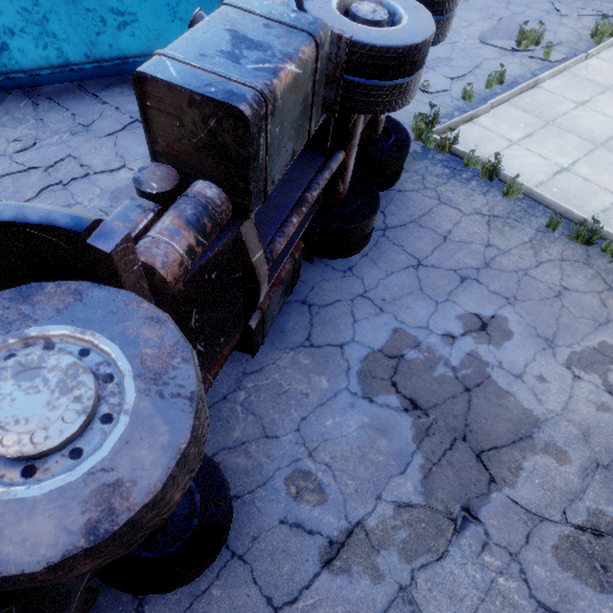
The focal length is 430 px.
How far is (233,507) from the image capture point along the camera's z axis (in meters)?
3.99

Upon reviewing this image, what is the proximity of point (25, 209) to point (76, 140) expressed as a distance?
7.41 m

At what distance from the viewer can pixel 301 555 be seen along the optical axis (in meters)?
3.67

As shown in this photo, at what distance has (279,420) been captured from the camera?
4543 mm

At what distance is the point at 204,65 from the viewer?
2863 millimetres

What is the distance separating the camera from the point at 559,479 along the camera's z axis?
3.90 meters

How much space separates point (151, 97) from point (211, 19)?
816 millimetres

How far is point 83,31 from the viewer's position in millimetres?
8451

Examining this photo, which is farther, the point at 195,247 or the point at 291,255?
the point at 291,255

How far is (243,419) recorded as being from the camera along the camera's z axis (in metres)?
4.58

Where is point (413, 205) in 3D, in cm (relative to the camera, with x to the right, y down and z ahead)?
(168, -152, 672)

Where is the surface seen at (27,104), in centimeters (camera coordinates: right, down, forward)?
(-553, -395, 924)

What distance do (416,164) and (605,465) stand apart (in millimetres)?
5348

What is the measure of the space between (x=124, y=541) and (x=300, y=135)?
126 inches

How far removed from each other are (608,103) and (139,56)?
9061mm

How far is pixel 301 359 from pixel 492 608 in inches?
120

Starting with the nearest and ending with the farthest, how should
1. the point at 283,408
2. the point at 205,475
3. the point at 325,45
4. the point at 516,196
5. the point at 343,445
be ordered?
the point at 325,45, the point at 205,475, the point at 343,445, the point at 283,408, the point at 516,196

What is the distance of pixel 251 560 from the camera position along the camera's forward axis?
3.67m

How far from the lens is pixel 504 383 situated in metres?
4.65

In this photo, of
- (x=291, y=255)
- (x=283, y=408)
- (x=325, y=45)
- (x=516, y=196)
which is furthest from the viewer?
(x=516, y=196)

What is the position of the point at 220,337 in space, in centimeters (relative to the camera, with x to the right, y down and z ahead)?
(-80, 31, 403)

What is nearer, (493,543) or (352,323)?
(493,543)

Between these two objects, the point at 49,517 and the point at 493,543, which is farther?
the point at 493,543
